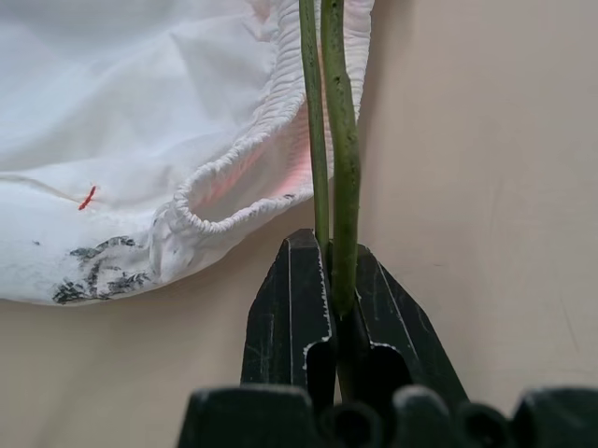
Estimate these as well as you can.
Prompt: Please report the distance between the lens and the hem at pixel (103,265). A rough figure will do.
Response: 115 mm

Prompt: Figure out whether the surface at (157,163) or the surface at (108,78) is nearer the camera.
Response: the surface at (157,163)

Prompt: Find the depth of the surface at (224,88). A rough figure will do.
Response: 161 mm

Prompt: Could you estimate how far the surface at (289,113) is from the camera? A rough figure will do.
Response: 114 mm

Prompt: How far away from the viewer does the surface at (443,122) sit? A rough figure will do.
Response: 157 mm

Prompt: Find the real distance, not the image one, between the surface at (46,421) and the surface at (108,78). A rough figure will do.
Response: 137 mm

Prompt: Find the distance between the surface at (281,253) and the camera. A rough figure will do.
Response: 77 mm

